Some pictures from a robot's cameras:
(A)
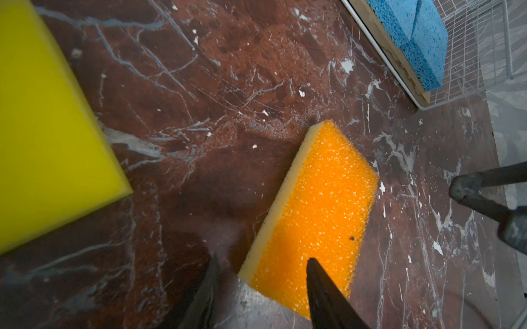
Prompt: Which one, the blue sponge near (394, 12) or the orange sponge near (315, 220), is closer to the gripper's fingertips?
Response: orange sponge

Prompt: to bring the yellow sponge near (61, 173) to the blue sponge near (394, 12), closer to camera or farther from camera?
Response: farther

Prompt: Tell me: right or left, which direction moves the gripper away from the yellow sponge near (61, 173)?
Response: right

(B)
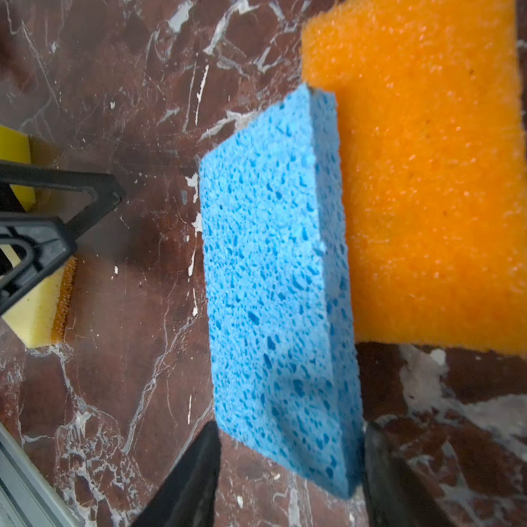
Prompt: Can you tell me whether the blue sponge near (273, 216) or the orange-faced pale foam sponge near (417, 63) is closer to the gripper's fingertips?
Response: blue sponge

